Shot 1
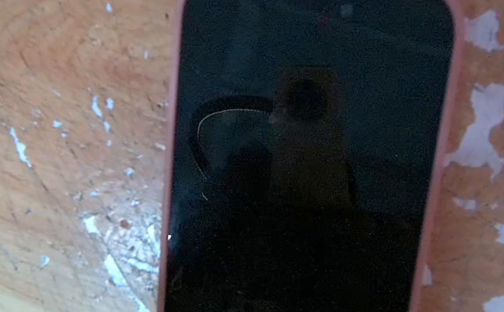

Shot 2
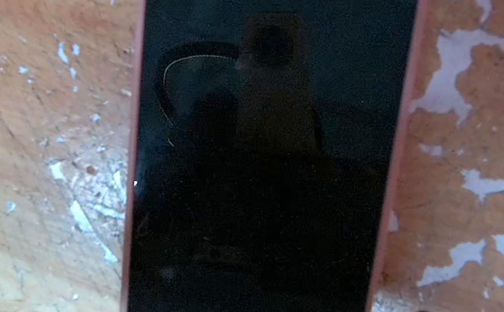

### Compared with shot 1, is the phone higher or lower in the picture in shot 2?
higher

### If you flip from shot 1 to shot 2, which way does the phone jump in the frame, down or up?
up

